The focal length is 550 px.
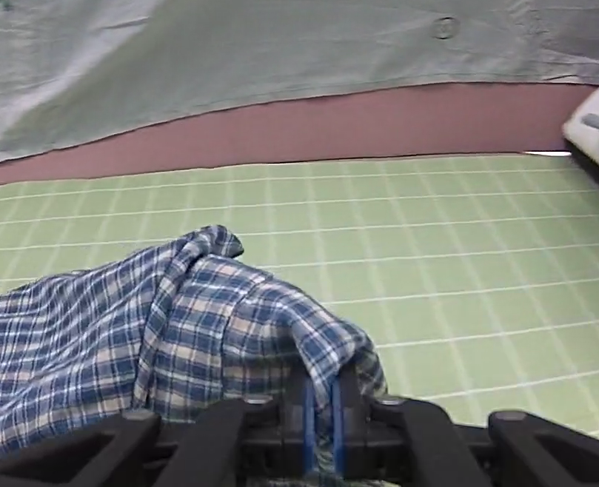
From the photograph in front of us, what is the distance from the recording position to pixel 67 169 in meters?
0.56

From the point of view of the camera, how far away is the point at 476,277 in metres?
0.41

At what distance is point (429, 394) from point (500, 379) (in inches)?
1.92

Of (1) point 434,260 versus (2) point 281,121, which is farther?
(2) point 281,121

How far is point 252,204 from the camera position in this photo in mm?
504

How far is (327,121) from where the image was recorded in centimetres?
56.4

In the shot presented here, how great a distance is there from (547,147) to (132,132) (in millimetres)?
455

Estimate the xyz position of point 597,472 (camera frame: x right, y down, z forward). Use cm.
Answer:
(4.5, 3.5, 7.1)

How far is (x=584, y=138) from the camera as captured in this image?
0.49m

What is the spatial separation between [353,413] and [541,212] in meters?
0.44

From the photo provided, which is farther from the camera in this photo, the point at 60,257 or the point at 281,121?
the point at 281,121

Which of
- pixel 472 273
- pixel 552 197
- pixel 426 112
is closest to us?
pixel 472 273

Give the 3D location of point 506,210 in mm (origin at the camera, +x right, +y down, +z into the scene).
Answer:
(189, -30, 487)

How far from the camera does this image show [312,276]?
0.41 meters

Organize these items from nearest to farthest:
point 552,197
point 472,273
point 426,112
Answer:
point 472,273 → point 552,197 → point 426,112

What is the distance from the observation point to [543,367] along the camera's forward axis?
0.33m

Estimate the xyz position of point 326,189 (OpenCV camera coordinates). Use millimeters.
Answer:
(26, -51, 522)

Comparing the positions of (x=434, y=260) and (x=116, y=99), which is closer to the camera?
(x=434, y=260)

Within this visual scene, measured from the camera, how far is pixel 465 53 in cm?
54.7

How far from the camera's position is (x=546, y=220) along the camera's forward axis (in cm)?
47.2

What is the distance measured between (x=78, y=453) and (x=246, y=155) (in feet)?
1.65

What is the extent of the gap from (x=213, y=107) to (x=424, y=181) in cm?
22.5

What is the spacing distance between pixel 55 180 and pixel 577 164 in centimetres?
56.9
